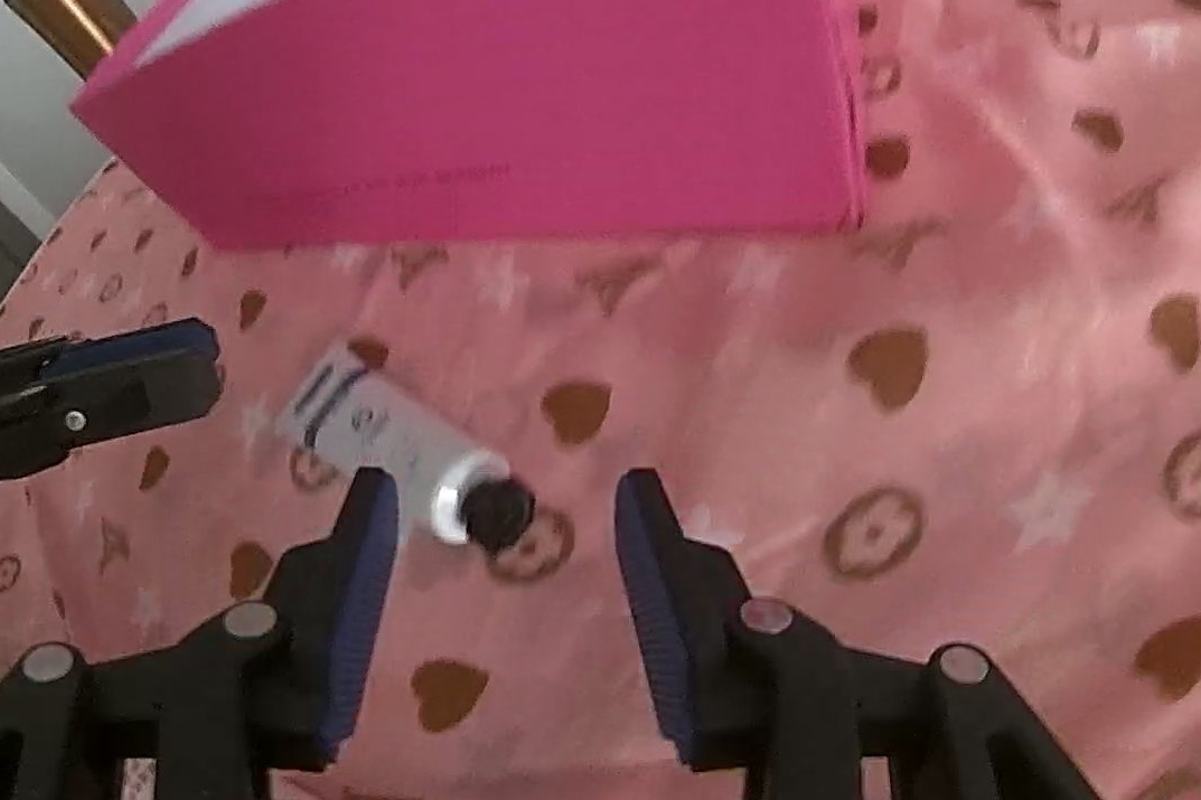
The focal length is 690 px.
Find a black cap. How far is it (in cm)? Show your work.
Pixel: (496, 509)
Edges: (471, 486), (522, 537)
Size in the image = sqrt((522 - 471)^2 + (537 - 486)^2) = 72 px
Actual size ≈ 1.6 cm
Depth = focal length * actual size / size in the image = 690 * 1.6 / 72 = 15.3 cm
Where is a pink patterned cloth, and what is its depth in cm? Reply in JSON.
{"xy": [1087, 413], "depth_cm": 10.6}
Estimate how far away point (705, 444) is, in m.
0.149
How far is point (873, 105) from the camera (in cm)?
18.7
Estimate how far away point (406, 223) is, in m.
0.241
